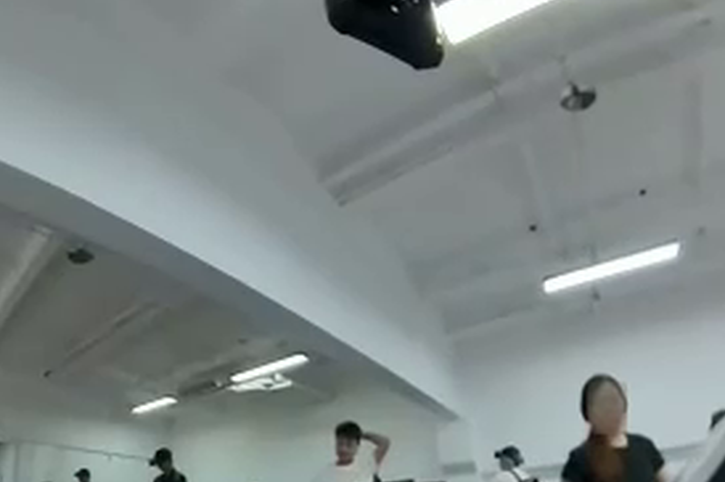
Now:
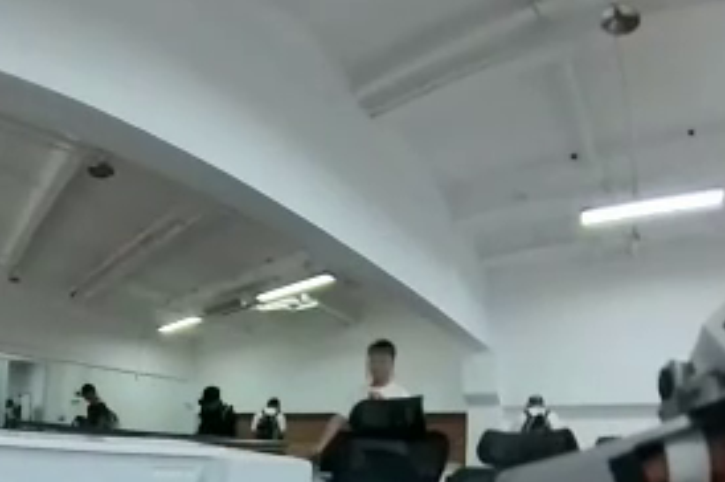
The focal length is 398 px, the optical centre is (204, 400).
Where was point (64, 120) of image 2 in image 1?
[46, 207]
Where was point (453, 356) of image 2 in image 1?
[428, 427]
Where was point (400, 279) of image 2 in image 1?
[375, 359]
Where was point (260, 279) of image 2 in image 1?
[235, 360]
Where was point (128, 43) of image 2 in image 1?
[114, 133]
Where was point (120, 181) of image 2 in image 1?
[98, 265]
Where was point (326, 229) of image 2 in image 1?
[300, 313]
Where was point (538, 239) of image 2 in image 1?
[503, 309]
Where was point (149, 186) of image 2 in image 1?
[127, 270]
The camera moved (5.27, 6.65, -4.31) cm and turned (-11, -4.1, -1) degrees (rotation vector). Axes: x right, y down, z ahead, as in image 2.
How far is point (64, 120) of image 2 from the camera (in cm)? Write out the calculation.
Same point in image 1: (46, 207)
Lens distortion: too large to triangulate
Estimated depth ≈ 126.0 cm
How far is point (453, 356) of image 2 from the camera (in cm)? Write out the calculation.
Same point in image 1: (428, 427)
Lens distortion: too large to triangulate
Estimated depth ≈ 423.0 cm
